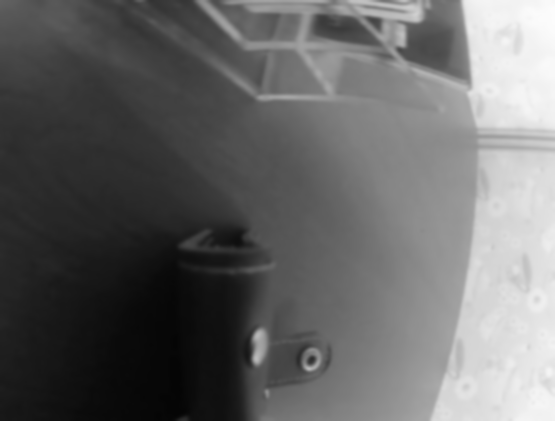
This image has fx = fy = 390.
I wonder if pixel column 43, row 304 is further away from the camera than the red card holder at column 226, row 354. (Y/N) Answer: Y
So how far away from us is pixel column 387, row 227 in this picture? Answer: Pixel column 387, row 227 sits about 252 mm away.
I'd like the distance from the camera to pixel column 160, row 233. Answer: I'd say 112 mm.
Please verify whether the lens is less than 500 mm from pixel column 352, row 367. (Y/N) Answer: Y
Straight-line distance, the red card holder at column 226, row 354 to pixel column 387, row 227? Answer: My estimate is 207 mm.
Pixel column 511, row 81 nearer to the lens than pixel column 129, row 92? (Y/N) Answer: N
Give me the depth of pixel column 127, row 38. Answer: The camera is 97 mm from pixel column 127, row 38.
